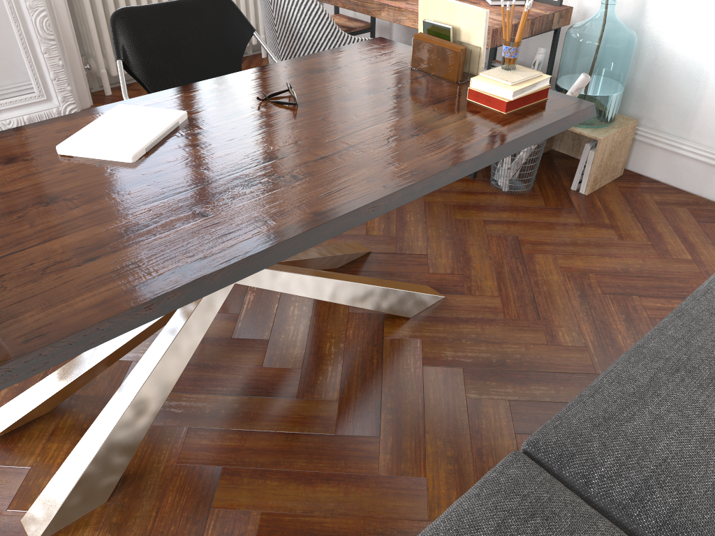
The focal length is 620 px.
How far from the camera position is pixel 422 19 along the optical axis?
7.32 feet

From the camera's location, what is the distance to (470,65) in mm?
2151

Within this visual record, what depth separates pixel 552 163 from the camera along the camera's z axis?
3.32 meters

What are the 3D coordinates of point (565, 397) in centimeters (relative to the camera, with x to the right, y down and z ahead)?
(66, 37, 197)

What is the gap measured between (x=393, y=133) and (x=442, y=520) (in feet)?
3.45

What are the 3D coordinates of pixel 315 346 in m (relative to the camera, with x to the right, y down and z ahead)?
(-0.15, 0.23, 2.16)

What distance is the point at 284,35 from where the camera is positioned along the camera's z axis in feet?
9.78

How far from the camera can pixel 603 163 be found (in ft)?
9.86

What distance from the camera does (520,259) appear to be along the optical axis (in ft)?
8.51

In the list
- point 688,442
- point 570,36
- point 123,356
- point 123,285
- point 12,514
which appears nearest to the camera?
point 123,285

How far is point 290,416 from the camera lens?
6.24ft

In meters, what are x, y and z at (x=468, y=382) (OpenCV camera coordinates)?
(0.36, 0.33, 2.02)

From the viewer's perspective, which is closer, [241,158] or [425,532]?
[425,532]

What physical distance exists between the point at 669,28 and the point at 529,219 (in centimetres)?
111

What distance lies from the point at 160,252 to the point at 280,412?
31.7 inches

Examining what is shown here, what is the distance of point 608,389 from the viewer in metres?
1.50

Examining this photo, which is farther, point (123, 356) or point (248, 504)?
point (123, 356)

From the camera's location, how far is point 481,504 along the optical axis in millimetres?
1240

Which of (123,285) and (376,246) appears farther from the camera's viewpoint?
(376,246)

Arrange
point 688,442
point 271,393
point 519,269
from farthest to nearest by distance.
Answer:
point 519,269 → point 271,393 → point 688,442

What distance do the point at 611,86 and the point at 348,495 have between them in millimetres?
2219

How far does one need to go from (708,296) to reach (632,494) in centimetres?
81

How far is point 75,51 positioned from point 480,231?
270 centimetres
